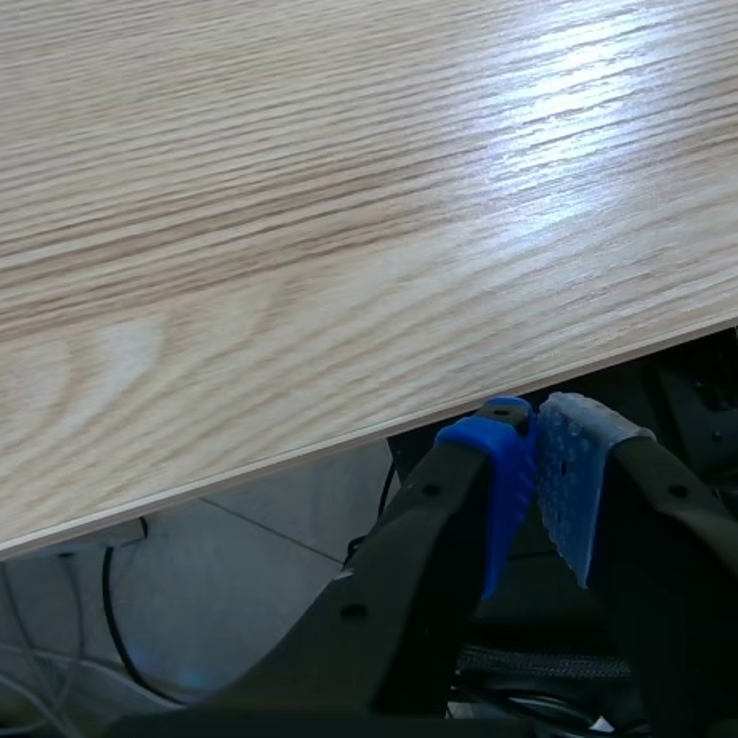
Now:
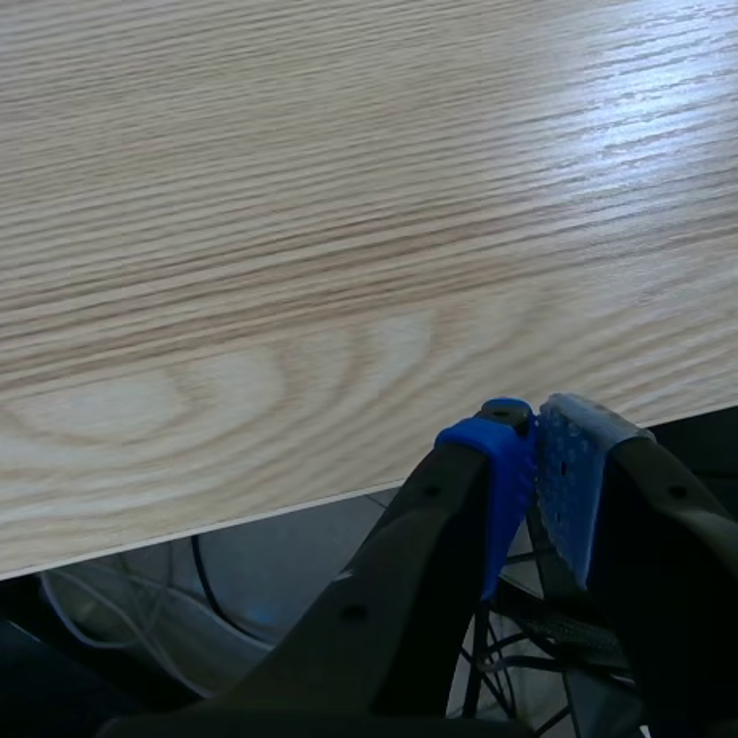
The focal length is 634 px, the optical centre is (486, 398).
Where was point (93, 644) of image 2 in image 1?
out of view
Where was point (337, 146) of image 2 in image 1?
[51, 144]
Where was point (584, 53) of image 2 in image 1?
[323, 36]
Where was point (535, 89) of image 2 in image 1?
[271, 74]
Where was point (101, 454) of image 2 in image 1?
out of view
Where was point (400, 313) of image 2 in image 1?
[127, 319]
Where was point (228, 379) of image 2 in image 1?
out of view
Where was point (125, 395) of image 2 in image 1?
out of view
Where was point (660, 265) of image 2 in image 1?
[413, 248]
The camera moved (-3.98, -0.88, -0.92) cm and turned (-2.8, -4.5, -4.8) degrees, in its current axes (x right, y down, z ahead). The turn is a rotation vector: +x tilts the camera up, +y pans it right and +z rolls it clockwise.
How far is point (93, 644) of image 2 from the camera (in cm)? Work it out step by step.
In image 1: out of view, so can't triangulate
Estimated depth: about 82.0 cm
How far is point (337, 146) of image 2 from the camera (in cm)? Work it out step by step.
In image 1: (51, 144)
Lens distortion: small
Without the rotation = (51, 144) rotated by (2.8, 4.5, 4.8) degrees = (135, 88)
Shift in x = 135 - 337 = -202 px
Pixels from centre = 135 - 486 = -351 px
Depth = (focal length * move right - pixels from centre * move ahead) / shift = (634 * (-3.98) - (-351) * (-0.92)) / (-202) = (-2523.32 - 322.92) / (-202) = -2846.24 / (-202) = 14.1 cm
